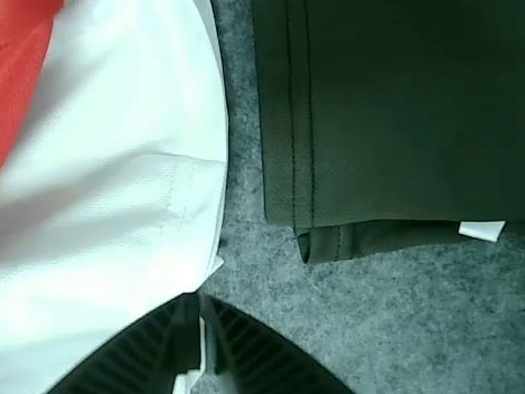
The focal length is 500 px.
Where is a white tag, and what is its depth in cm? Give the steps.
Location: (488, 231)
Endpoints: (459, 232), (500, 232)
Apparent span = 500 − 459 = 41 px
Actual span ≈ 1.6 cm
Distance from the camera = focal length × actual span / apparent span = 500 × 1.6 / 41 = 19.5 cm
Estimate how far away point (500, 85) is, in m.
0.185
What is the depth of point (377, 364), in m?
0.225
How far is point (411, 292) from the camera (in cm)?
21.5
